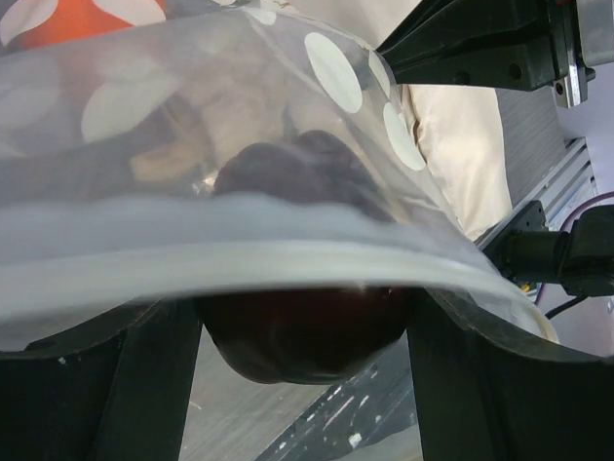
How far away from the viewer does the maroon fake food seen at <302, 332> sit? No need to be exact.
About 0.10 m.

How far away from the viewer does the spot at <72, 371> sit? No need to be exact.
About 0.06 m.

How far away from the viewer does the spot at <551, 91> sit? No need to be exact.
About 0.57 m.

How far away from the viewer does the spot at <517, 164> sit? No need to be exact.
About 0.51 m.

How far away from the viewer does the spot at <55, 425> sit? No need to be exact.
About 0.06 m.

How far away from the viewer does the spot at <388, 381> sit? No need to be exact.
About 0.36 m.

